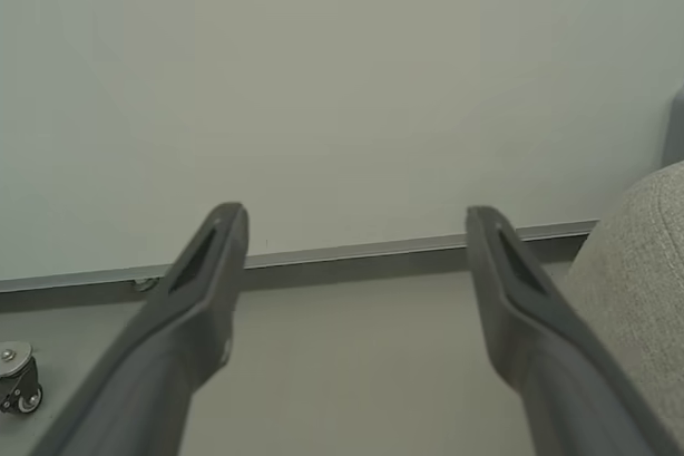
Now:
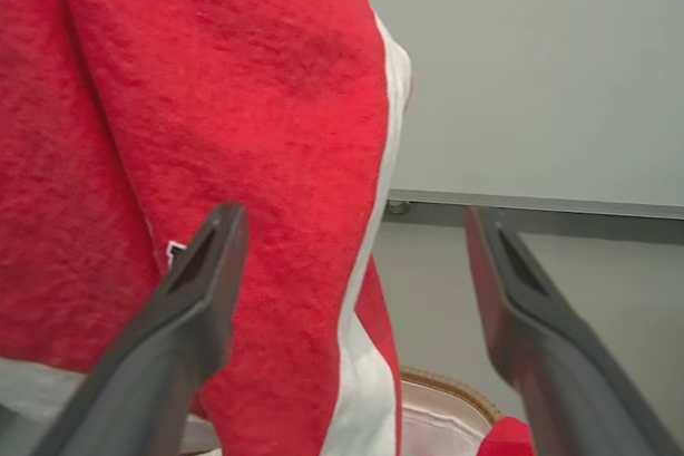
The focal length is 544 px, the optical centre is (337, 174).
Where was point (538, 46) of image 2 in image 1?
[313, 77]
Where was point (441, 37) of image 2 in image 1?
[201, 80]
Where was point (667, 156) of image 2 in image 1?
[479, 178]
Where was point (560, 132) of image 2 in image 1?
[362, 169]
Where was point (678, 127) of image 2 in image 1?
[483, 146]
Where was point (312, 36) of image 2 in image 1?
out of view
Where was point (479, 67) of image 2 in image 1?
[254, 109]
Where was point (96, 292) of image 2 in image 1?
out of view
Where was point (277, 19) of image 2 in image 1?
out of view
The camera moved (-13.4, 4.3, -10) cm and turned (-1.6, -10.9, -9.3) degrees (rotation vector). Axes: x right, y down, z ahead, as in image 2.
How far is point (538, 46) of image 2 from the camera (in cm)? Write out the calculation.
In image 1: (313, 77)
Lens distortion: small
Without the rotation = (313, 77) rotated by (1.6, 10.9, 9.3) degrees = (434, 66)
Shift in x = 434 - 538 = -104 px
Pixels from centre = 434 - 337 = 97 px
Depth = (focal length * move right - pixels from centre * move ahead) / shift = (544 * (-13.4) - 97 * (-10)) / (-104) = (-7289.6 - (-970)) / (-104) = -6319.6 / (-104) = 60.8 cm
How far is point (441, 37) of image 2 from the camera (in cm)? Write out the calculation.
In image 1: (201, 80)
Lens distortion: small
Without the rotation = (201, 80) rotated by (1.6, 10.9, 9.3) degrees = (324, 55)
Shift in x = 324 - 441 = -117 px
Pixels from centre = 324 - 337 = -13 px
Depth = (focal length * move right - pixels from centre * move ahead) / shift = (544 * (-13.4) - (-13) * (-10)) / (-117) = (-7289.6 - 130) / (-117) = -7419.6 / (-117) = 63.4 cm
